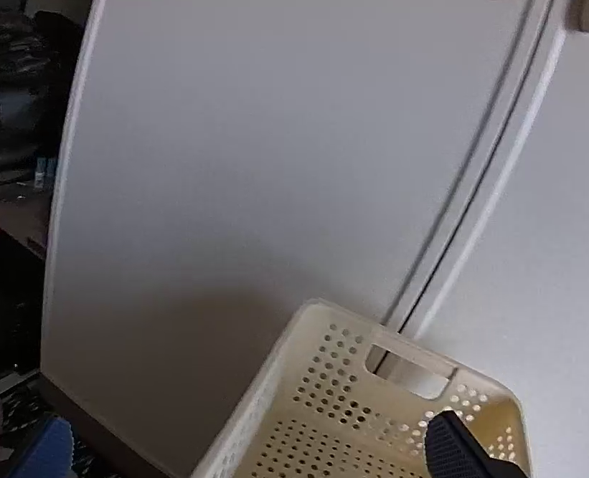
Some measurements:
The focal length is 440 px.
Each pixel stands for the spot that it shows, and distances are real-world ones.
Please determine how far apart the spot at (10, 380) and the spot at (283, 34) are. Just about 689 mm.
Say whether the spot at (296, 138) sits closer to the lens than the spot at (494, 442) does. no
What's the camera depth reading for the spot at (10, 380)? I'd estimate 622 mm.
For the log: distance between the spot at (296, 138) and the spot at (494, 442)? Estimated: 299 mm.
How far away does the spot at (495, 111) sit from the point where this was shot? Around 312 mm.
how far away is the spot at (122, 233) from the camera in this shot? 484 mm, roughly.
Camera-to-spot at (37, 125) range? I'd say 708 mm.
